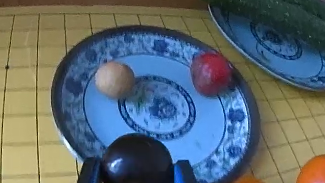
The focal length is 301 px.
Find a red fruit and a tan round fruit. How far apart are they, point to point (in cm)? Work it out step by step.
Red fruit: pixel (211, 73), depth ~ 20.8 cm
Tan round fruit: pixel (115, 79), depth ~ 19.6 cm
Gap in the image plane ~ 6.7 cm
Depth gap = 20.8 - 19.6 = 1.2 cm
Distance = sqrt(gap in the image plane**2 + depth gap**2) = sqrt(6.7**2 + 1.2**2) = 6.8 cm
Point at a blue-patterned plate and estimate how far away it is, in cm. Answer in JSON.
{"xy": [237, 148], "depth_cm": 19.4}
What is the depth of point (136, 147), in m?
0.114
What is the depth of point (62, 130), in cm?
17.2
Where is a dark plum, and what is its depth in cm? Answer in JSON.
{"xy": [138, 166], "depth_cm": 11.1}
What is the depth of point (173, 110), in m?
0.212
